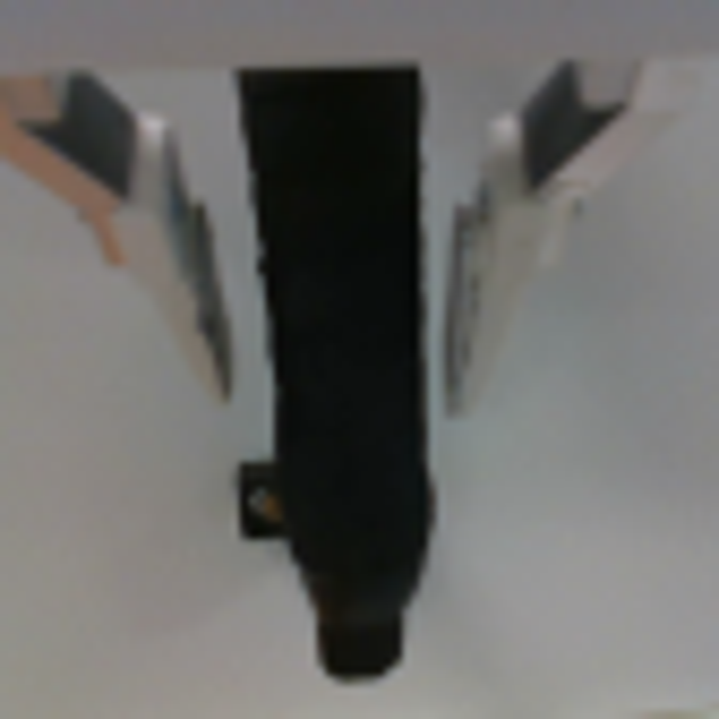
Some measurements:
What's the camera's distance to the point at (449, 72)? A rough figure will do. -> 22 cm
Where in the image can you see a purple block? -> I don't see a purple block.
